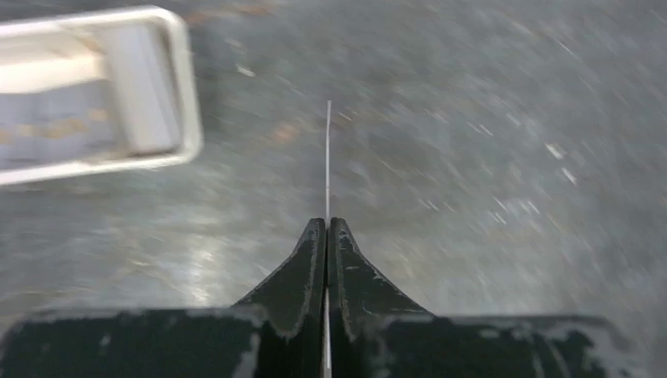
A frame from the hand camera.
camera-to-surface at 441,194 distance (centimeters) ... 36.3
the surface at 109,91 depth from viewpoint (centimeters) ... 31.8
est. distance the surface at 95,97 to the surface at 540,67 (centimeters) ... 35.8
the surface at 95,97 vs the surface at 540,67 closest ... surface at 95,97
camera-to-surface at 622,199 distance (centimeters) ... 38.5
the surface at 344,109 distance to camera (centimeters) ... 35.0
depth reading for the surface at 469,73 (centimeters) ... 36.2
